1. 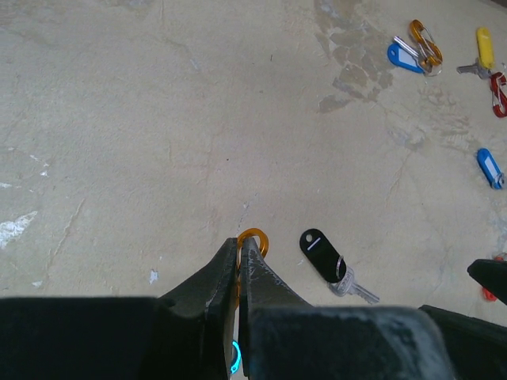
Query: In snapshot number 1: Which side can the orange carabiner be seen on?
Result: right
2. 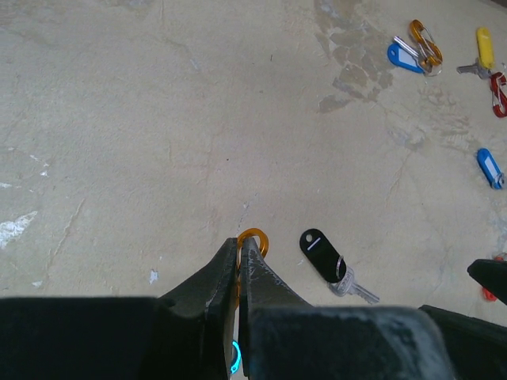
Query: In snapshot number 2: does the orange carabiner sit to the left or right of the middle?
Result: right
